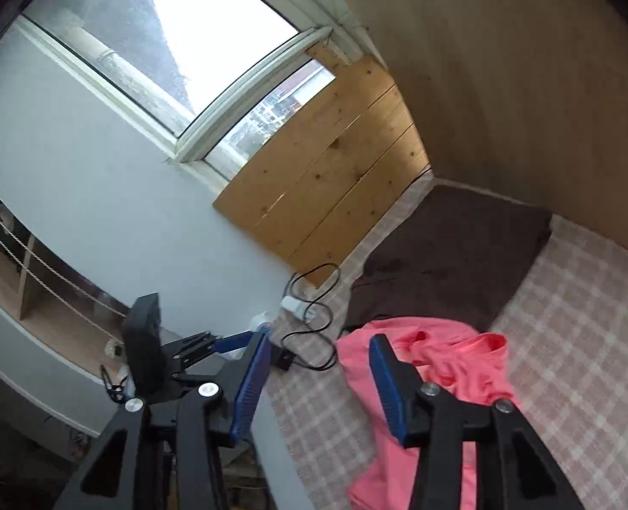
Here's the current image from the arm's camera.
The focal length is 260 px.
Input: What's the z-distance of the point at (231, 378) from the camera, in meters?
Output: 0.082 meters from the camera.
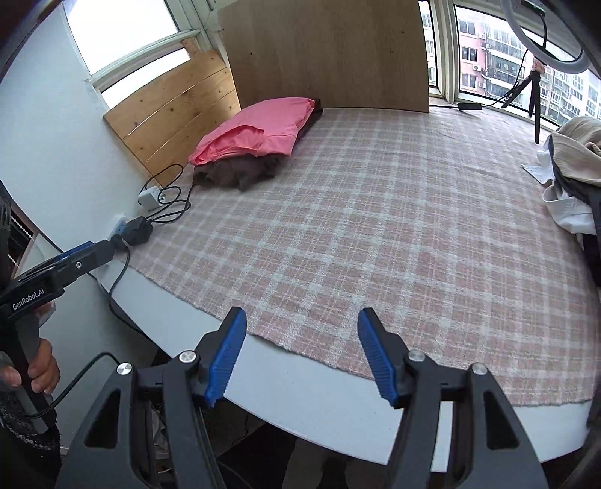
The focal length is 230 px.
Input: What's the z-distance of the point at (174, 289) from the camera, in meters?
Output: 0.327 meters from the camera.
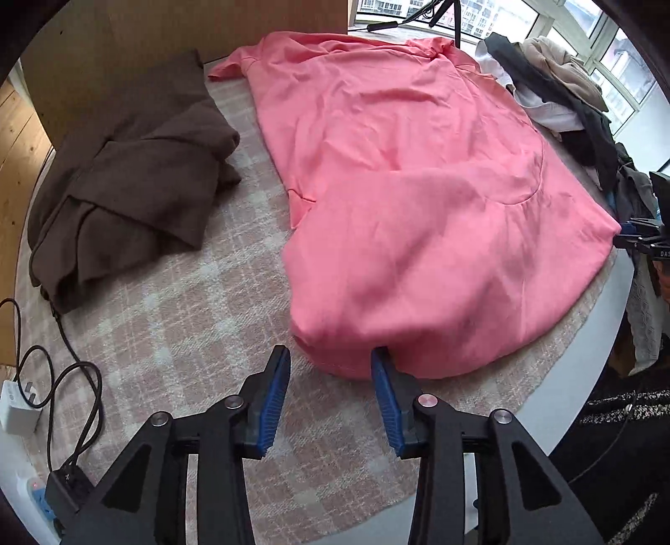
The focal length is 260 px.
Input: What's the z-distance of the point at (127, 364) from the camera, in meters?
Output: 0.130 meters from the camera.
